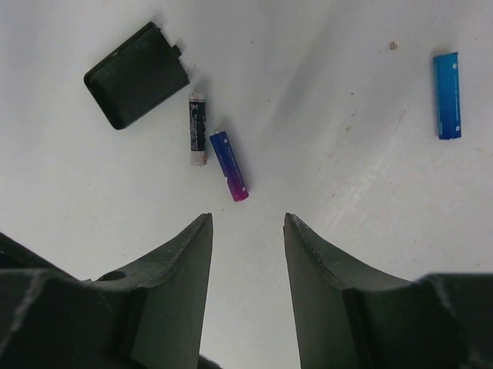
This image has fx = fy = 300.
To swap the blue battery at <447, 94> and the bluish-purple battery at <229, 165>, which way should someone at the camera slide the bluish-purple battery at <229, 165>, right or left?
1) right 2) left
1)
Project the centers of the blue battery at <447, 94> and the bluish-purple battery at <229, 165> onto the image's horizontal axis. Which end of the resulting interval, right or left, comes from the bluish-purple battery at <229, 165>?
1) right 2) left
2)
